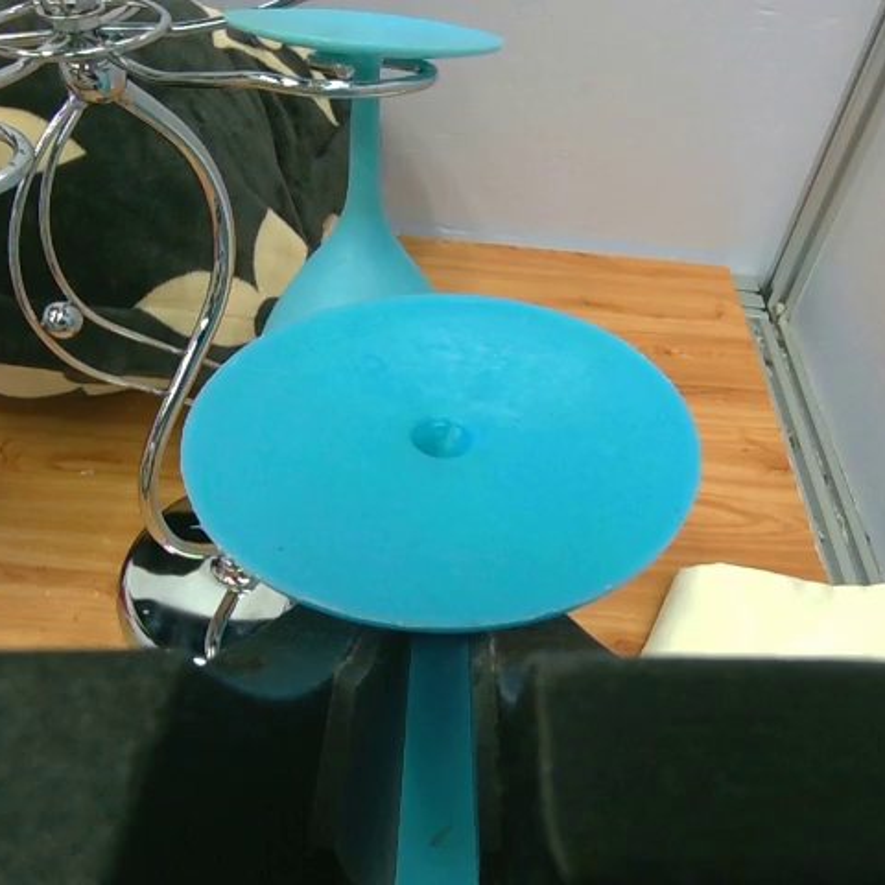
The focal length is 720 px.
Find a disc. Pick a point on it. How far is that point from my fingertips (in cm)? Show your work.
Where the fingertips would meet: pixel (442, 532), depth ≈ 14.9 cm
Disc: pixel (419, 461), depth ≈ 10.1 cm
Forward = object depth − fingertip depth = 10.1 − 14.9 = -4.8 cm
Right of the fingertips ≈ -0.1 cm
Down from the fingertips ≈ -1.6 cm
Total distance = √(forward² + right² + down²) = √((-4.8)² + (-0.1)² + (-1.6)²) = 5.1 cm
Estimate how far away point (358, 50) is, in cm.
17.8
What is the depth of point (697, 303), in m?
0.704
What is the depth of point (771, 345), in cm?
69.5
